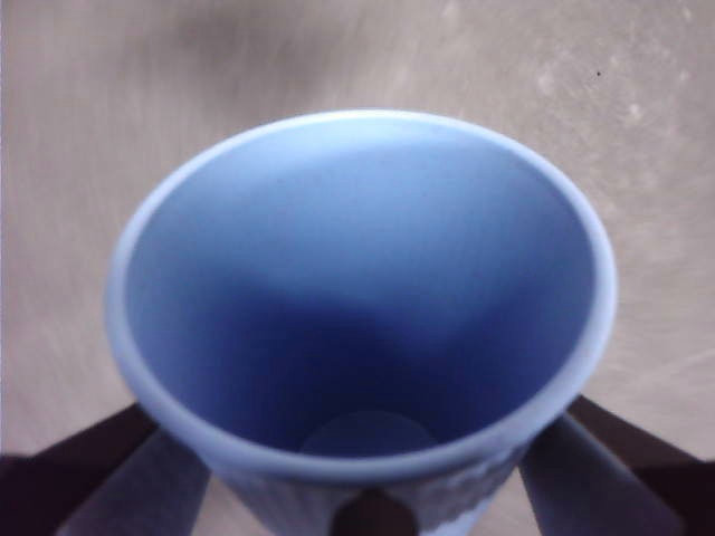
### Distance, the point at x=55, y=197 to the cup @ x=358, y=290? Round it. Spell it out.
eleven centimetres

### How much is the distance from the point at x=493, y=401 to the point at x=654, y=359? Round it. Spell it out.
twenty-four centimetres

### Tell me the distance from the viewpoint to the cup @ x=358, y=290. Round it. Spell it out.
thirteen centimetres

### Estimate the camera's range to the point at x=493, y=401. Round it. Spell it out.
eleven centimetres

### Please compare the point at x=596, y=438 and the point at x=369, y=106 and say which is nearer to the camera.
the point at x=596, y=438

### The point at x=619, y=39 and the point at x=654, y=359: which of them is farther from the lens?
the point at x=619, y=39

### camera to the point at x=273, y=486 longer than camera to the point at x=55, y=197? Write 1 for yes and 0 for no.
0

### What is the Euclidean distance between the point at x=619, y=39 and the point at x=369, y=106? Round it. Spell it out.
twenty-four centimetres

